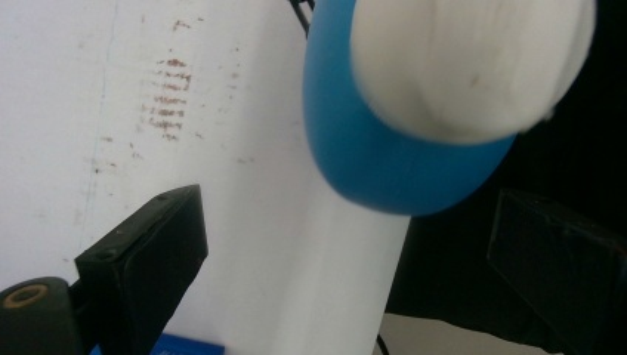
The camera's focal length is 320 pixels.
What's the distance from my viewpoint to point (x=528, y=264)?
(A) 166 millimetres
(B) 79 millimetres
(C) 346 millimetres
(D) 38 millimetres
B
Compute the depth of point (x=121, y=99) in camera coordinates.
(A) 2307 millimetres
(B) 1157 millimetres
(C) 291 millimetres
(D) 580 millimetres
C
How much larger is the depth of point (x=215, y=164) than that of point (x=101, y=330)?
(A) 331 millimetres
(B) 162 millimetres
(C) 232 millimetres
C
Depth reading at point (x=0, y=144)?
(A) 654 millimetres
(B) 442 millimetres
(C) 298 millimetres
(D) 969 millimetres
C
Figure out whether point (x=309, y=258) or point (x=587, y=318) is nearer the camera.
(A) point (x=587, y=318)
(B) point (x=309, y=258)
A
